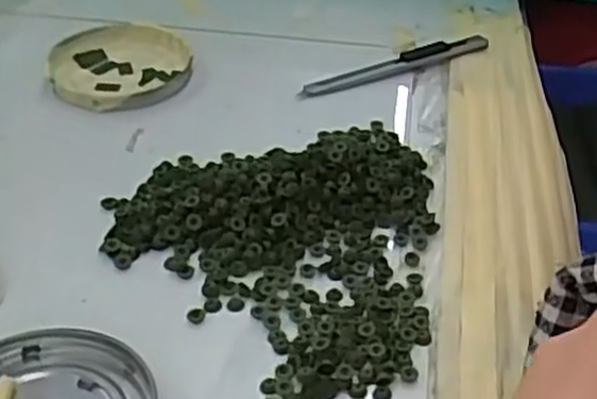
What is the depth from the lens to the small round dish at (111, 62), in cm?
46.4
